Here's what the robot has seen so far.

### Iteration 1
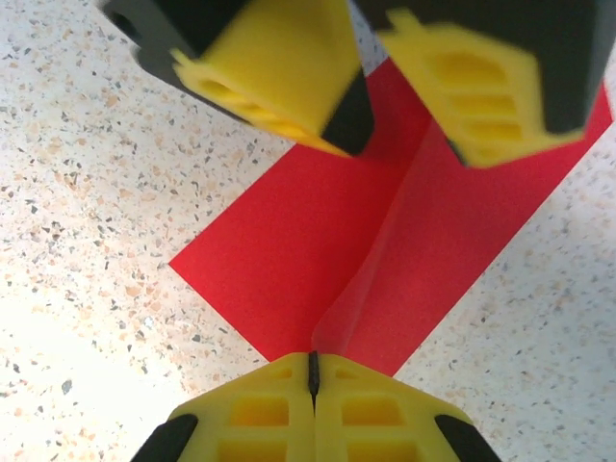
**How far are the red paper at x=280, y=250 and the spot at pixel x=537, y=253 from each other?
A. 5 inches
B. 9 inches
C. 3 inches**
A.


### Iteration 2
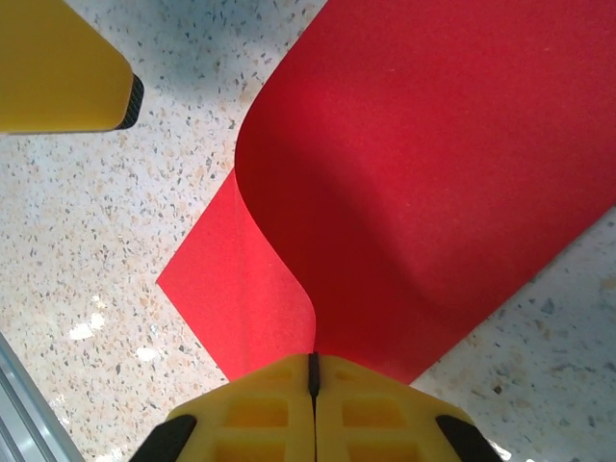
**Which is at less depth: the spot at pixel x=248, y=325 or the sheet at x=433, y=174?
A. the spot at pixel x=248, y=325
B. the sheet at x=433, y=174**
B.

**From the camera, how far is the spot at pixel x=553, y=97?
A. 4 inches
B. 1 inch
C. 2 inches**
A.

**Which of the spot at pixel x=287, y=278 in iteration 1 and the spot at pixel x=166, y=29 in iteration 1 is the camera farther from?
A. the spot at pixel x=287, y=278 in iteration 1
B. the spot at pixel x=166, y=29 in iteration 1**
A.


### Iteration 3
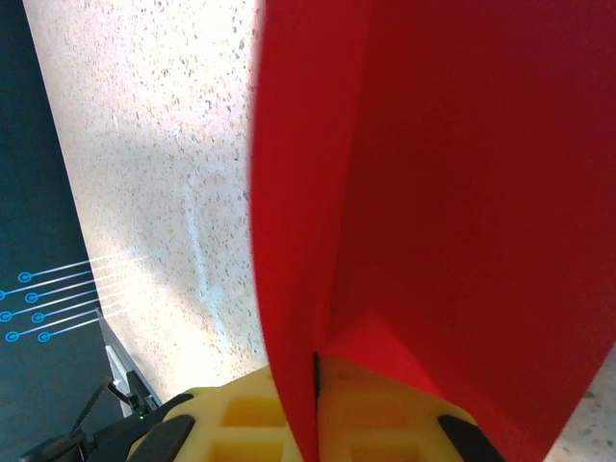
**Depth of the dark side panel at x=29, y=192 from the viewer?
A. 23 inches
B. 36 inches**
A.

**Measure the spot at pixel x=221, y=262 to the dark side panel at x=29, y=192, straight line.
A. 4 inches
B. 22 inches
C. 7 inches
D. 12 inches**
B.


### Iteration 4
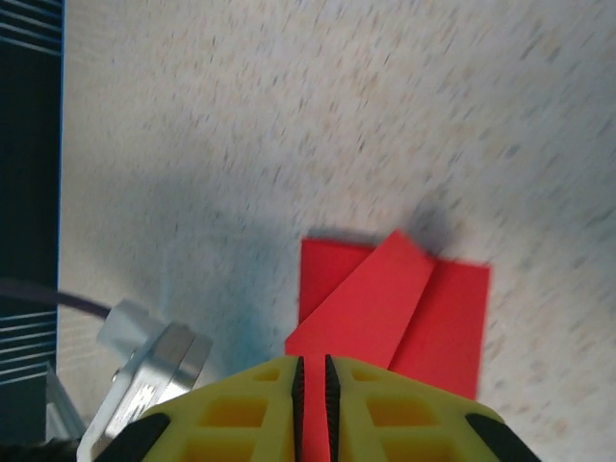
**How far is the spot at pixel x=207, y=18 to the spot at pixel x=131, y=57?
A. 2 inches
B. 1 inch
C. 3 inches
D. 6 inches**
D.

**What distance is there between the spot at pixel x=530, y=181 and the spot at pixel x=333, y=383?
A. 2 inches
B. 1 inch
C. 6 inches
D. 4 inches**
D.

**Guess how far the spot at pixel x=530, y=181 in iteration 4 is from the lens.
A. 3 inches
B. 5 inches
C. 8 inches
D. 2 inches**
B.

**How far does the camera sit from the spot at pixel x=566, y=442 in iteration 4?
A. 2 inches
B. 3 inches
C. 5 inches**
C.

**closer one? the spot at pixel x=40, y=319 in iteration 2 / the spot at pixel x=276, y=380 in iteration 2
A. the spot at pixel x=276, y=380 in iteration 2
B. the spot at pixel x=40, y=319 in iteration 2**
A.

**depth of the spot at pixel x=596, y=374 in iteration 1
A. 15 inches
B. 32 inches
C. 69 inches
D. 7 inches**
D.

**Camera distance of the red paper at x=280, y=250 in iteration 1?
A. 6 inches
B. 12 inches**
A.

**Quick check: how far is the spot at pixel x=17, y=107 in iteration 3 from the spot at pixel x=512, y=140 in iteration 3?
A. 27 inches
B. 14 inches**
A.

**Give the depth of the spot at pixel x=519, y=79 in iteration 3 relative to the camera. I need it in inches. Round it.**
3 inches

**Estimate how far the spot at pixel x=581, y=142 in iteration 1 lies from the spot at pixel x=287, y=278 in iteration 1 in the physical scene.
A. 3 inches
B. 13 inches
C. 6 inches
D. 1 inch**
C.

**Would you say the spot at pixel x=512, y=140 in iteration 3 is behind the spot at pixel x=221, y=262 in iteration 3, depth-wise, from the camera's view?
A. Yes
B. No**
B.

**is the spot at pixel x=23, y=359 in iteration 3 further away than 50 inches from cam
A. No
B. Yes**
A.

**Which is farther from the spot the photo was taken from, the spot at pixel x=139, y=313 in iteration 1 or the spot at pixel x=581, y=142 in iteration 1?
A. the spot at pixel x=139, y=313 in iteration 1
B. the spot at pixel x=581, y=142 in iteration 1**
B.

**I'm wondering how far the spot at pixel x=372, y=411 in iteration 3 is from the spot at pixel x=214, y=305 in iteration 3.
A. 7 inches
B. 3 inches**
A.

